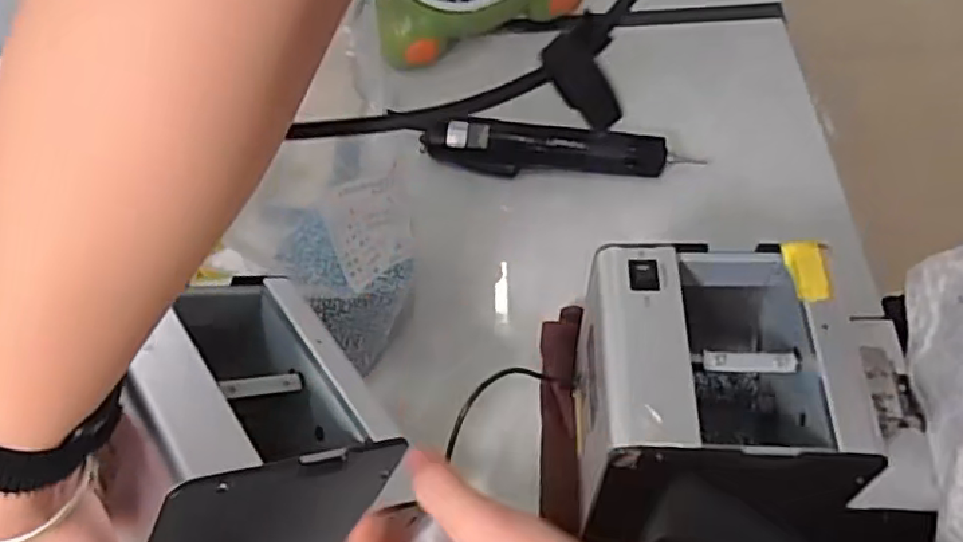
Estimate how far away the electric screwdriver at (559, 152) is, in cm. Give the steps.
Edge pixels: (420, 134), (697, 161)
Actual size parallel to the image plane ≈ 23.4 cm
Apparent size = √((697 - 420)² + (161 - 134)²) = 278 px
Focal length ≈ 760 px
Depth = focal length × actual size / apparent size = 760 × 23.4 / 278 = 64.0 cm
